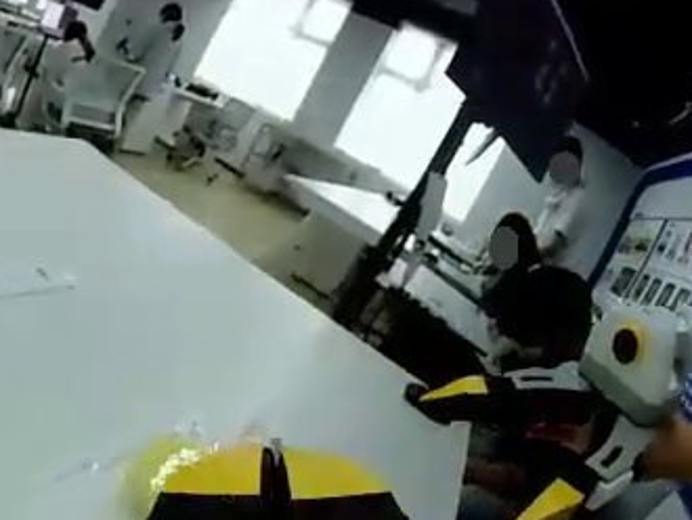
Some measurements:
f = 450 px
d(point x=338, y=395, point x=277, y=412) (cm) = 13.5
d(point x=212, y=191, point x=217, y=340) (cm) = 382.2
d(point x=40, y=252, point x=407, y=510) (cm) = 59.3
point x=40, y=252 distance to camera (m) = 0.513
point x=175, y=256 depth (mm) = 753
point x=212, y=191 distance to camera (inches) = 164.0
